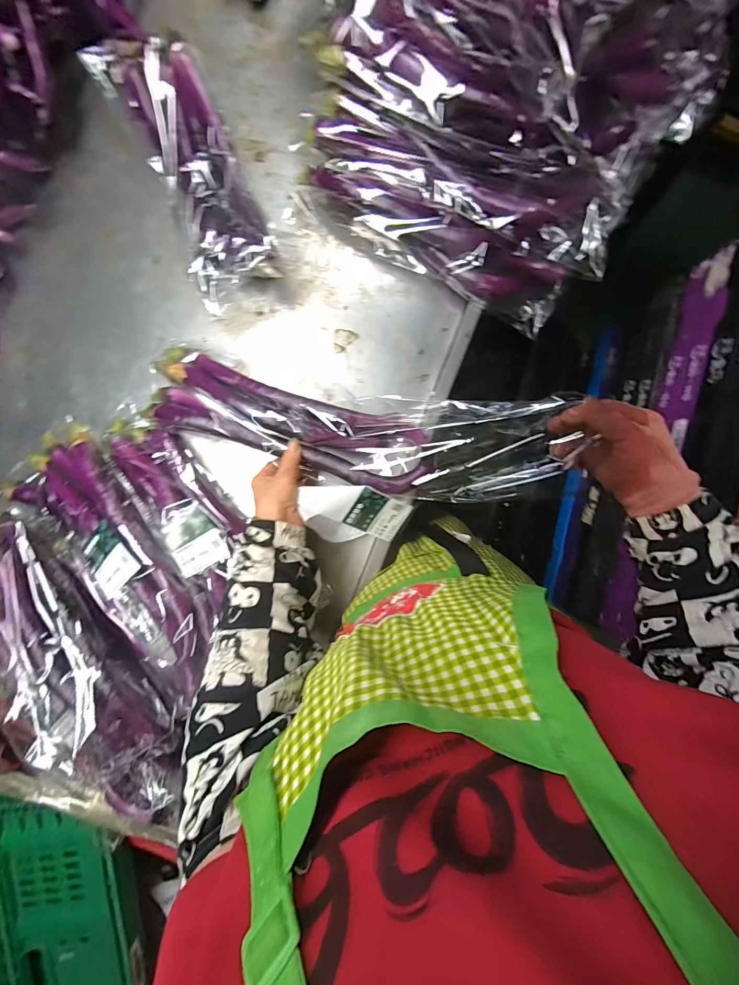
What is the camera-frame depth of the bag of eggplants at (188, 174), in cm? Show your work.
Edges: (127, 37), (251, 279)
Real size across the line of sight ≈ 36.4 cm
Size in pixels = √((251 − 127)² + (279 − 37)²) = 272 px
Focal length ≈ 350 px
Depth = focal length × real size / size in pixels = 350 × 36.4 / 272 = 46.8 cm
